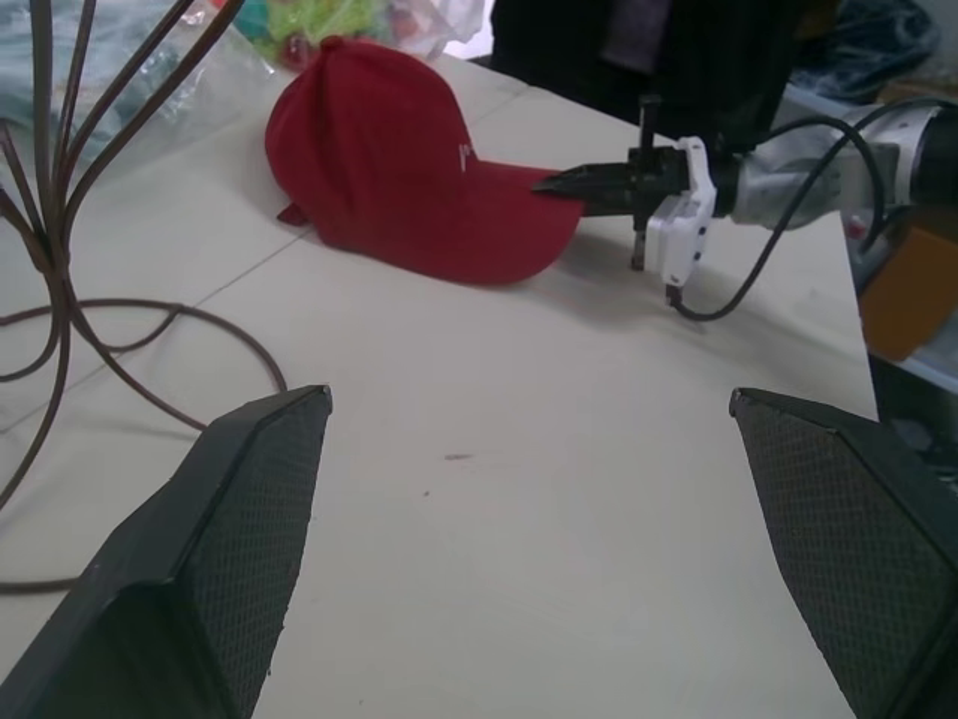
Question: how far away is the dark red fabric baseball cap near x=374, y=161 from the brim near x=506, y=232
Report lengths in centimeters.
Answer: 9.9 centimetres

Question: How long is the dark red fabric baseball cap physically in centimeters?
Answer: 21.8 centimetres

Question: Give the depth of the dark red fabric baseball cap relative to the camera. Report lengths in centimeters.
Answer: 38.7 centimetres

